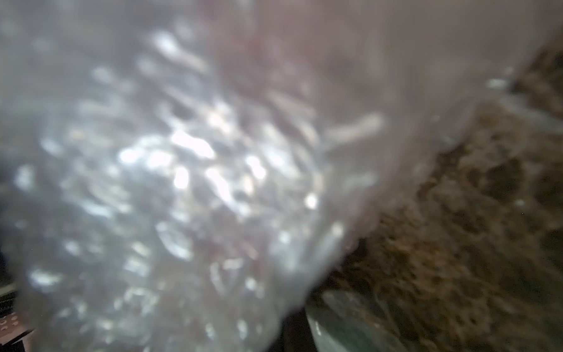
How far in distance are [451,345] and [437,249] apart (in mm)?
28

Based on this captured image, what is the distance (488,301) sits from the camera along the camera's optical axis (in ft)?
0.190

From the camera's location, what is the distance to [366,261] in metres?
0.076

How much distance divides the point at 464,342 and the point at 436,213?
0.037 meters

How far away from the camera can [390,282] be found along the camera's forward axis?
7.2 centimetres

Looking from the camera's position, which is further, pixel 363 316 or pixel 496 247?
pixel 363 316

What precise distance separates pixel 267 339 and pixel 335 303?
0.110ft

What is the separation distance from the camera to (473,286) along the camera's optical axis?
5.9 centimetres

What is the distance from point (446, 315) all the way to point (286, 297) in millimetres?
52

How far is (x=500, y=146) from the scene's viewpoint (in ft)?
0.169

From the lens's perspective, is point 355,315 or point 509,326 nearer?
point 509,326

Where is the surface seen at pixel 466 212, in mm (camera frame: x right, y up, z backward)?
(51, -9, -58)

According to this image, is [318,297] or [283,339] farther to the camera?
[318,297]

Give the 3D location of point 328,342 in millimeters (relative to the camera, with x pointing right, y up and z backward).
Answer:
(20, -66, -91)

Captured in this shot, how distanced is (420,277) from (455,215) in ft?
0.071

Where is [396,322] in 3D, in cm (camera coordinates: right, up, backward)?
(4.0, -4.7, -7.3)

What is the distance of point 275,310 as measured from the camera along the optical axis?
0.078m

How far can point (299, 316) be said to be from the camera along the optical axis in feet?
0.239

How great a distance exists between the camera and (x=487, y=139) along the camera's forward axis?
5.3 cm

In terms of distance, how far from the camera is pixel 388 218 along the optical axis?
0.228 ft

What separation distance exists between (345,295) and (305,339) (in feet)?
0.085
